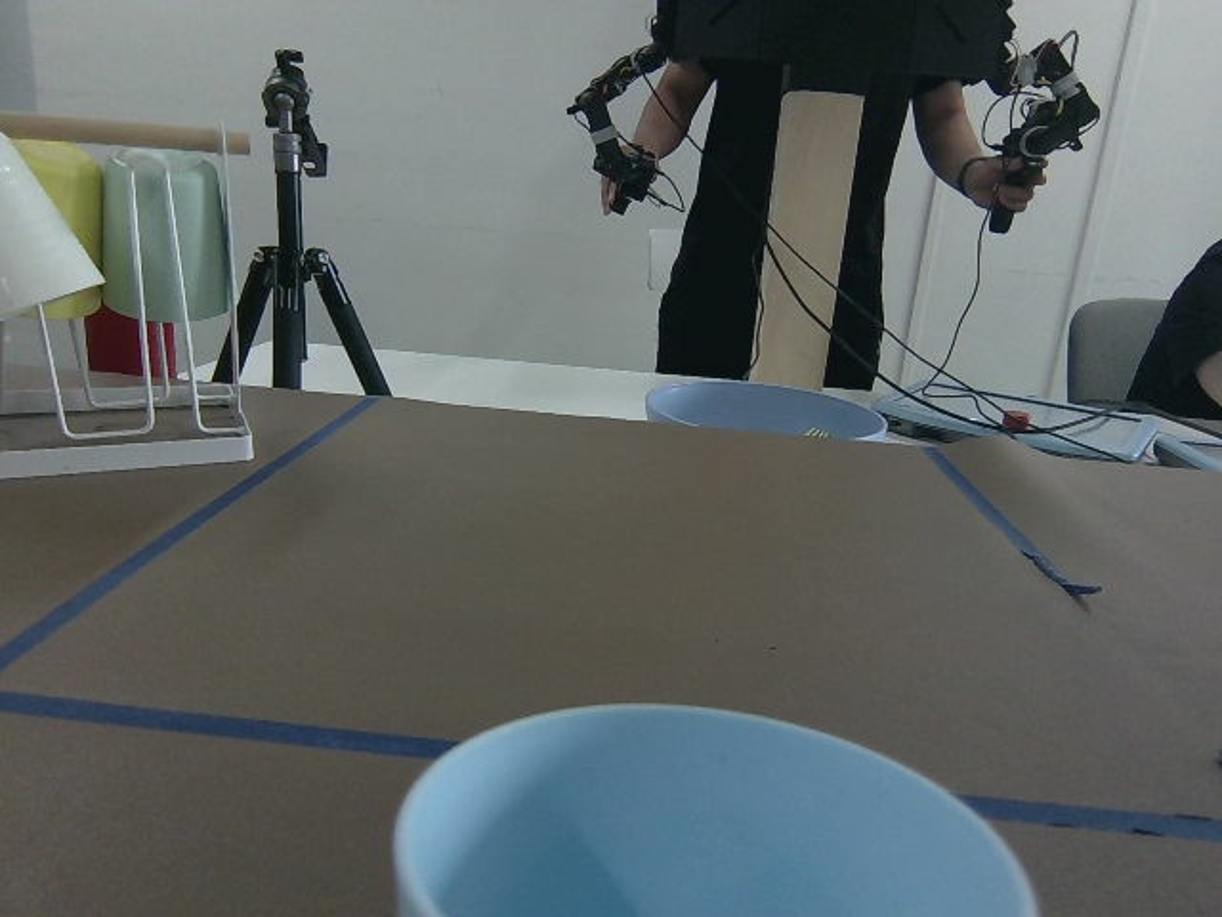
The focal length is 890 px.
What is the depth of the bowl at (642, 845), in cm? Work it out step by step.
True span ≈ 10.2 cm
Opposite edges: (400, 810), (970, 810)
Span in the image = 970 - 400 = 570 px
Depth = focal length * true span / span in the image = 890 * 10.2 / 570 = 15.9 cm
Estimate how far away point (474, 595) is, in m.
0.358
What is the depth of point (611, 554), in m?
0.409
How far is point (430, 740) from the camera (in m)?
0.266
